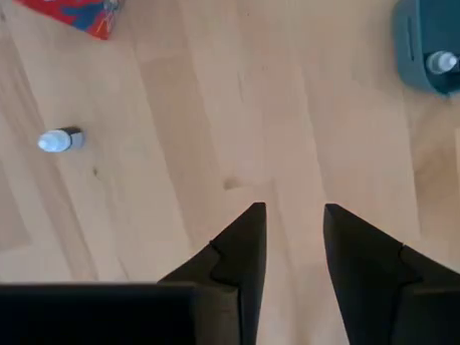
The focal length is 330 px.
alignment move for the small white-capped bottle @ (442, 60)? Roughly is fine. Right: 13 centimeters, up: 4 centimeters.
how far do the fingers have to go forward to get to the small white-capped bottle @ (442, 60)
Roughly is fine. 18 centimeters.
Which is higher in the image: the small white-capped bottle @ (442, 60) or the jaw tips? The small white-capped bottle @ (442, 60).
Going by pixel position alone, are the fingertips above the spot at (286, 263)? Yes.
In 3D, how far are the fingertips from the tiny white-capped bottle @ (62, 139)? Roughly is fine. 23 centimeters.
